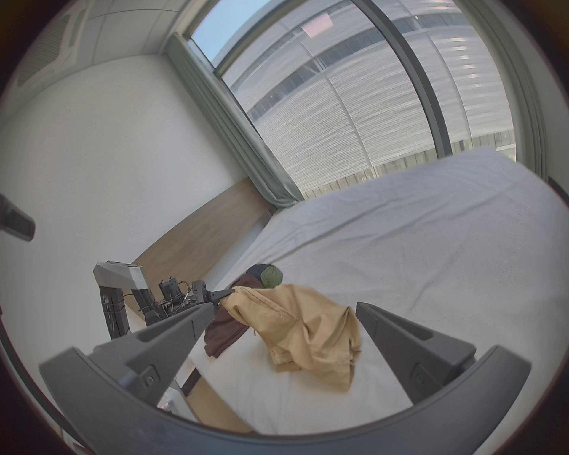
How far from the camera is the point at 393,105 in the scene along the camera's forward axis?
0.780m

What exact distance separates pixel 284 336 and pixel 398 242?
495 mm

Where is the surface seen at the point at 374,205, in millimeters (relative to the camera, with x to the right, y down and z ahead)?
(486, -121, 753)

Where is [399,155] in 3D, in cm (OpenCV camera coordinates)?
(91.7, -57.2, 97.7)

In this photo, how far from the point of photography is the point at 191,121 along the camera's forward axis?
1.153 m

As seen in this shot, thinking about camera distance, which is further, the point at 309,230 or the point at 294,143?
the point at 294,143

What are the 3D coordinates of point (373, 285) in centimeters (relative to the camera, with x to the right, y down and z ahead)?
(27.2, 17.9, 41.2)

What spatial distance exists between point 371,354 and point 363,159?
1298mm

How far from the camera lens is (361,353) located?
28.0 centimetres

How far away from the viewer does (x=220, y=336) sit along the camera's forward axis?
52.8cm

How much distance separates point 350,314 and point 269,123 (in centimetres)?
151.5

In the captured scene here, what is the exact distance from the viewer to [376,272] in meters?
0.440

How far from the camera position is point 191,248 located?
95.4cm

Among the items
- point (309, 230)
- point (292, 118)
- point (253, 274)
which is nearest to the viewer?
point (253, 274)

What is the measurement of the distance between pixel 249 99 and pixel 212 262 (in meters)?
1.467

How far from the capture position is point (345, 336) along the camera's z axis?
298mm

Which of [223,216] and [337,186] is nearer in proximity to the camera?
[223,216]

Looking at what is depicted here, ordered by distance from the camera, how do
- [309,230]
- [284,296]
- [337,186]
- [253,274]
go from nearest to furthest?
[284,296] → [253,274] → [309,230] → [337,186]

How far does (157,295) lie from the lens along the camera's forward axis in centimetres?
71.1

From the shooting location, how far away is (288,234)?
1034 millimetres

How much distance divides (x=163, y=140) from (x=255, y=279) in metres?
1.302

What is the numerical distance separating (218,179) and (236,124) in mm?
524

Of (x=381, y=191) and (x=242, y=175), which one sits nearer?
(x=381, y=191)
